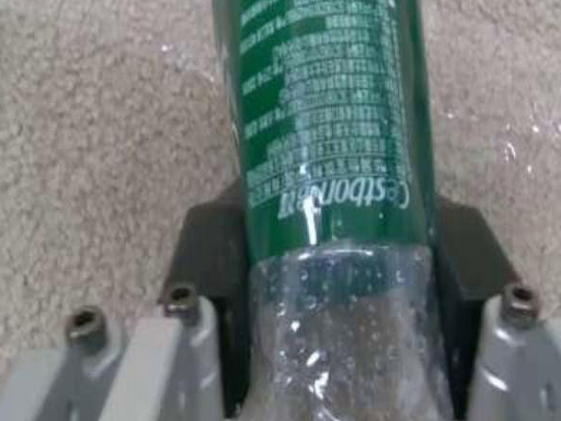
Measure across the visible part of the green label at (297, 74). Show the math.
True span ≈ 4.8 cm
Opposite edges: (227, 82), (424, 60)
Span in the image = sqrt((424 - 227)^2 + (82 - 60)^2) = 198 px
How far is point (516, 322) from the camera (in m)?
0.09
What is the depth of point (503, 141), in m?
0.16
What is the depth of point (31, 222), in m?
0.14
